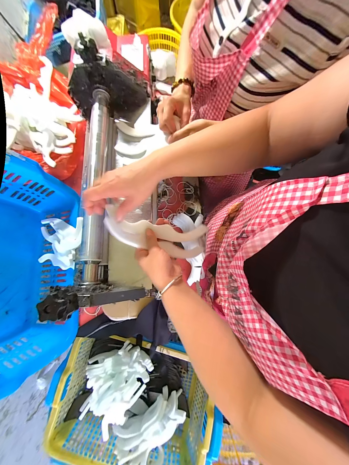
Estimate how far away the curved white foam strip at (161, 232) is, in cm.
35.4
